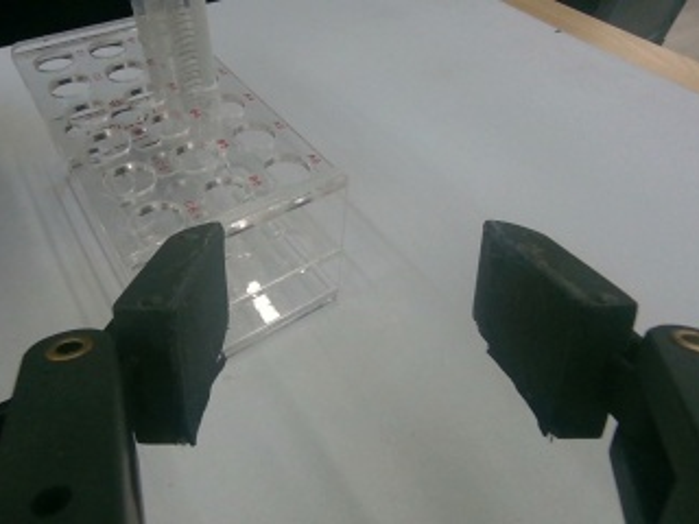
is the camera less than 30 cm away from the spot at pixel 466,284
yep
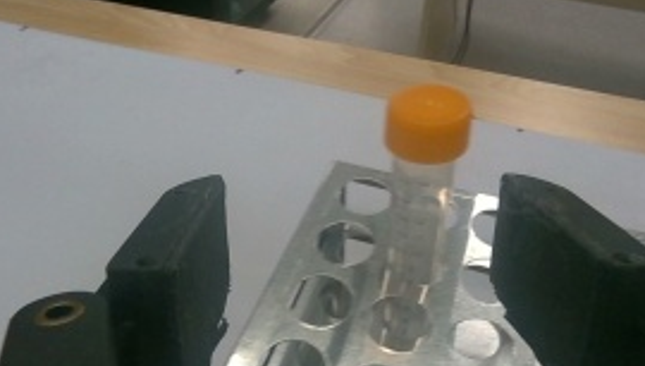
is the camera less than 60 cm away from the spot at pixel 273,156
yep
